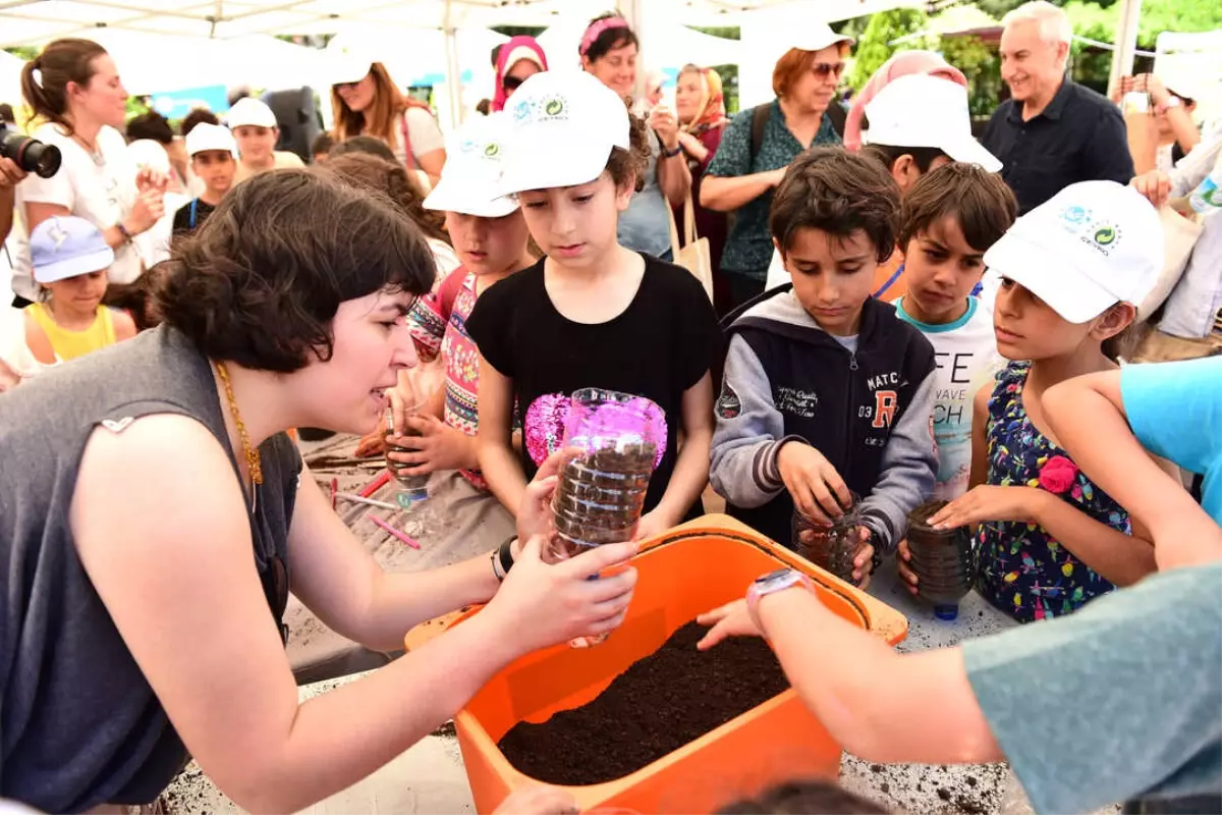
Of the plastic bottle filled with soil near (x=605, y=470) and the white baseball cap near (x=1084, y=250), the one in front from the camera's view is the plastic bottle filled with soil.
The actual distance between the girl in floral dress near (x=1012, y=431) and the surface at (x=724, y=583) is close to 1.5 ft.
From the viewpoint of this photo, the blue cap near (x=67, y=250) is 7.6 ft away.
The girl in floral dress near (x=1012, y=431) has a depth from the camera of 4.3 ft.
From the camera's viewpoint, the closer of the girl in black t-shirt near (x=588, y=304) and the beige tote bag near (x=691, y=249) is the girl in black t-shirt.
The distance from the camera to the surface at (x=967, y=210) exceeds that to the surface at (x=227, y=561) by 2.2 ft.
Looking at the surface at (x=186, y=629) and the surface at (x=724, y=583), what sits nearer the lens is the surface at (x=186, y=629).
